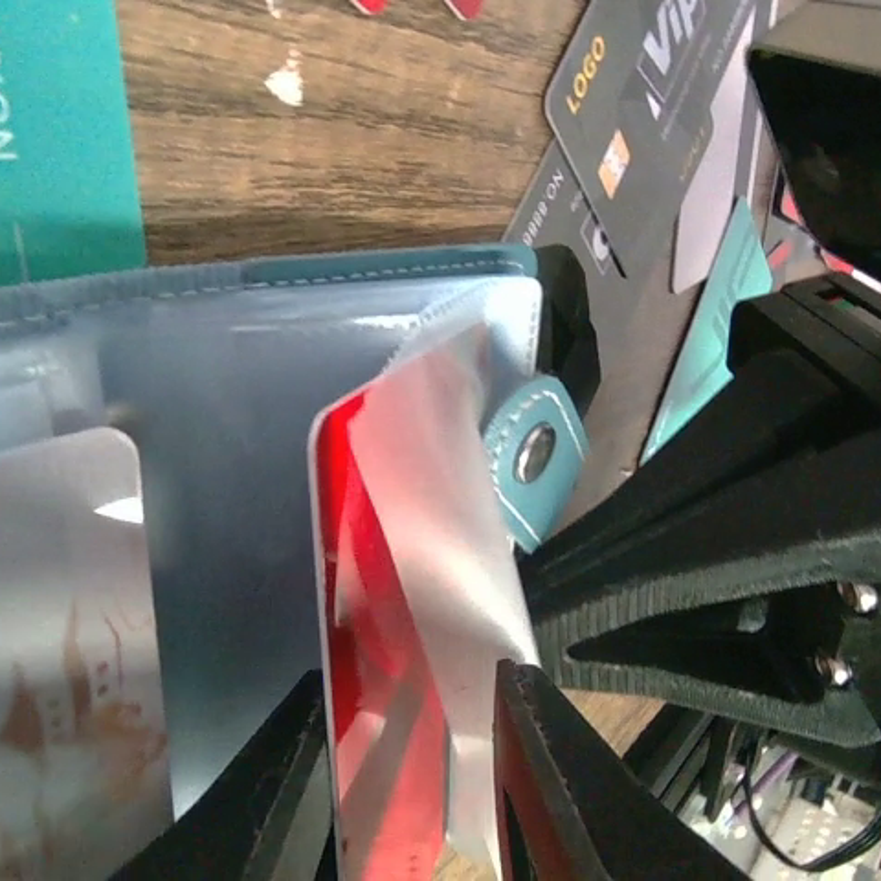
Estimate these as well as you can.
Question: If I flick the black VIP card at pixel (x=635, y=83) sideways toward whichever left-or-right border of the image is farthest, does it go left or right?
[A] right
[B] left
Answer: [B] left

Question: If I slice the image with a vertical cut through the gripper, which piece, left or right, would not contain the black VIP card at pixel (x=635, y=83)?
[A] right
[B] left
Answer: [B] left

